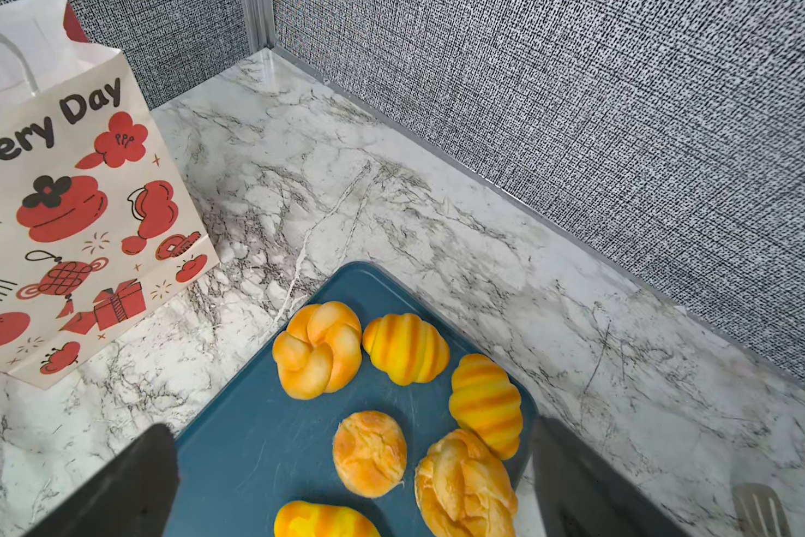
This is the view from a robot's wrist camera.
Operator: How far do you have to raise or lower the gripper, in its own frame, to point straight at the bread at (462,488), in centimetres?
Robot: For the arm to point straight at the bread at (462,488), its up/down shift in the gripper's own frame is 22.7 centimetres down.
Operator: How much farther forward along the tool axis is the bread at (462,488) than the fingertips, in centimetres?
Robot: 12.8 centimetres from the fingertips.
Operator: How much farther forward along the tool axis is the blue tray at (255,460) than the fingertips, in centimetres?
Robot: 16.1 centimetres from the fingertips.
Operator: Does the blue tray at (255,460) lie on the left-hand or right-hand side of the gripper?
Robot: Pretty sure it's left.
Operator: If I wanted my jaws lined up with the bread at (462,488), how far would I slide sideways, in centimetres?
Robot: My estimate is 9.2 centimetres to the right.
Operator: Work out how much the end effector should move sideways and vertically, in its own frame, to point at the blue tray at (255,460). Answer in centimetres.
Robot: Move 9.5 centimetres to the left and 24.5 centimetres down.
